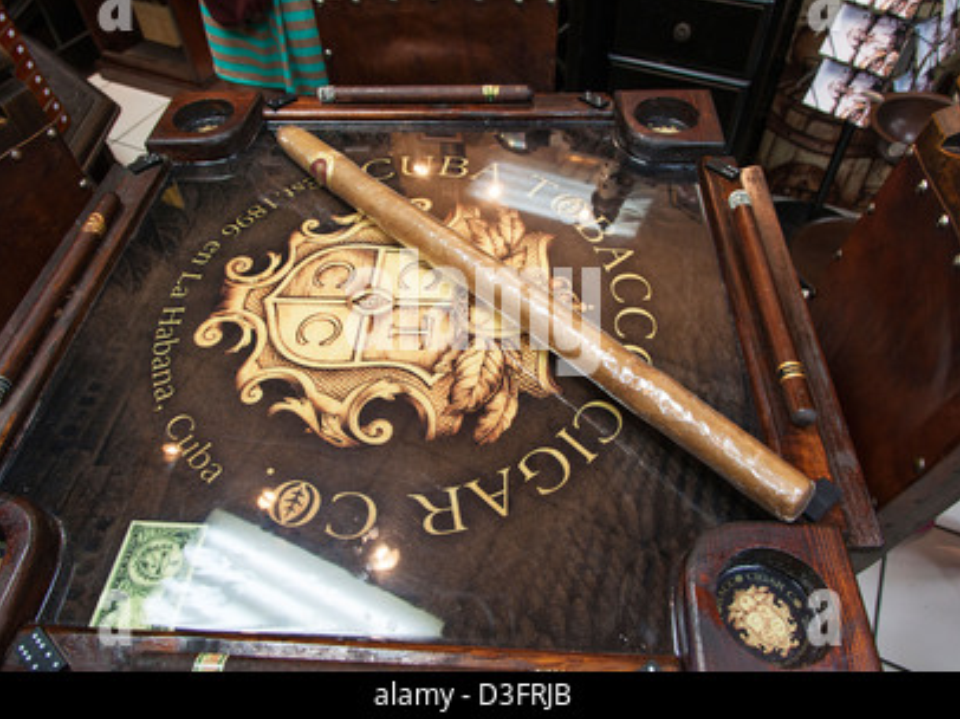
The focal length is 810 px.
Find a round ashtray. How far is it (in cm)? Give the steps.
Location: (769, 606)
Edge pixels: (743, 552), (802, 665)
Span in pixels = sqrt((802 - 743)**2 + (665 - 552)**2) = 127 px
Actual span ~ 11.8 cm
Distance = focal length * actual span / span in pixels = 810 * 11.8 / 127 = 75.3 cm
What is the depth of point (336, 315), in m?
1.022
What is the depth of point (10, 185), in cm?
117.1
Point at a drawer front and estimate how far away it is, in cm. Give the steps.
Location: (691, 29)
Edge pixels: (618, 15), (762, 39)
Span in pixels = sqrt((762 - 618)**2 + (39 - 15)**2) = 146 px
Actual span ~ 32.5 cm
Distance = focal length * actual span / span in pixels = 810 * 32.5 / 146 = 180.3 cm
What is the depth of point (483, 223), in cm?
112.4
